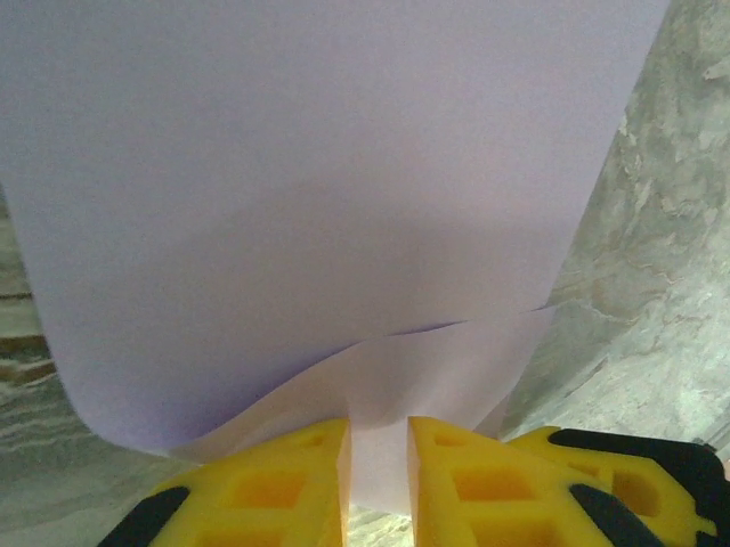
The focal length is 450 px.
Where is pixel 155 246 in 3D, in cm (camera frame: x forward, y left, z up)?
(5.6, 2.7, 0.3)

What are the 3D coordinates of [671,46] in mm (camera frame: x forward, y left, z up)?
(101, -68, 52)

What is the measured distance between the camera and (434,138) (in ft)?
0.242

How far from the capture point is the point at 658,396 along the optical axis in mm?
238

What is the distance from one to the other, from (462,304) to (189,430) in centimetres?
5.8

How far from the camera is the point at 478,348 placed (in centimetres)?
10.7

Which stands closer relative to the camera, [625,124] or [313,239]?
[313,239]

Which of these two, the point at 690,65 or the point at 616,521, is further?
the point at 690,65

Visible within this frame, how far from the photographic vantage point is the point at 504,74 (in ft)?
0.250

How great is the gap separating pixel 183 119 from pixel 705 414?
43.4 cm

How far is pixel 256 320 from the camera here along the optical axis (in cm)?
7.0

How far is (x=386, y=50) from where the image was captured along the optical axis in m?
0.062

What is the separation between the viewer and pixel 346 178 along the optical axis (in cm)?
6.8

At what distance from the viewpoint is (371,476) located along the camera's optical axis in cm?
10.5

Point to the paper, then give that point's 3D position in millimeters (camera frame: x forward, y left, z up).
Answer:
[318,171], at (65, 7, 15)

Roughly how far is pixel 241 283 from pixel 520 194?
0.196 ft

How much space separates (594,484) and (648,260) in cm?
11.0

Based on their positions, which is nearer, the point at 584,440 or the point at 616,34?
the point at 616,34
